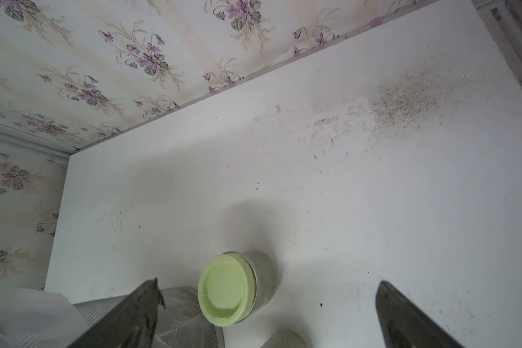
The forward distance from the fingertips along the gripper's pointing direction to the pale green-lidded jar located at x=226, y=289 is 0.12 metres.
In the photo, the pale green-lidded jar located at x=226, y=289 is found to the left of the gripper.
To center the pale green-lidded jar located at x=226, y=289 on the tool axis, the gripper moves 0.05 metres left and 0.17 metres down.
